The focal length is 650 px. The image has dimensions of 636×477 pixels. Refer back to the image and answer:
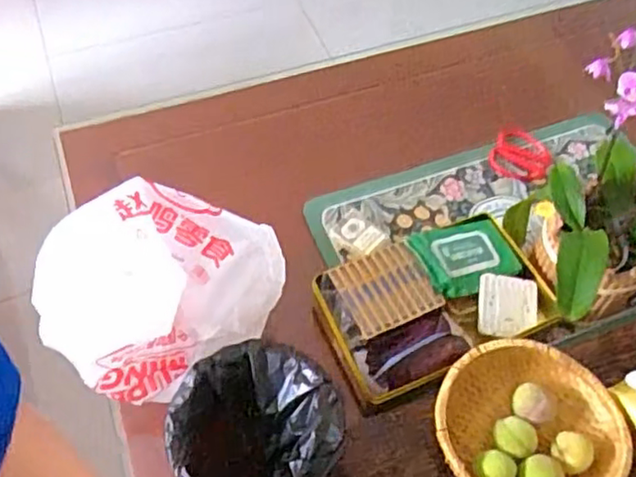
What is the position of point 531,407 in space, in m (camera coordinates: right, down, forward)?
(0.256, 0.203, 0.774)

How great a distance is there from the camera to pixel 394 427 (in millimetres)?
797

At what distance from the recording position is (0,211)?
6.120ft

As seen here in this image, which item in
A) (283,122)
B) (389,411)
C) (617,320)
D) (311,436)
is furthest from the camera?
(283,122)

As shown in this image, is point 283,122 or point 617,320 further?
point 283,122

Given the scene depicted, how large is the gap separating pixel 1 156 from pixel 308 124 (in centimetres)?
101.0

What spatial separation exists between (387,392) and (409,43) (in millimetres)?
735

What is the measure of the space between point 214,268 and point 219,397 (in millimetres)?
160

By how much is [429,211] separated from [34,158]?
47.38 inches

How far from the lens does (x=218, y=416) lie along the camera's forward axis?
29.59 inches

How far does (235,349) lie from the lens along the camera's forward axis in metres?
0.78

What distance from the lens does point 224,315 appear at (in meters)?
0.82

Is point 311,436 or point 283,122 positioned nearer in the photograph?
point 311,436

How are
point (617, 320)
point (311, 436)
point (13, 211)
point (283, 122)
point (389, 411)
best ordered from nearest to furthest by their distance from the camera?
point (311, 436) < point (389, 411) < point (617, 320) < point (283, 122) < point (13, 211)

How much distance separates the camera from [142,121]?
1.16 m

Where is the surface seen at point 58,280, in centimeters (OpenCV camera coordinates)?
(-30.5, 5.0, 77.4)

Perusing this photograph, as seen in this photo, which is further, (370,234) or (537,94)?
(537,94)

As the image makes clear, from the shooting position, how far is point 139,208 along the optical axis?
0.71 m

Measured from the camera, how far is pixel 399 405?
0.81 metres

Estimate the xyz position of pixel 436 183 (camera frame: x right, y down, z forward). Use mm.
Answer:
(196, -90, 1071)

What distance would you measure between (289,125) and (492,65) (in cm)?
40.5

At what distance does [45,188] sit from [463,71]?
3.990 ft

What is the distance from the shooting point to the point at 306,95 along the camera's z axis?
118.5 cm
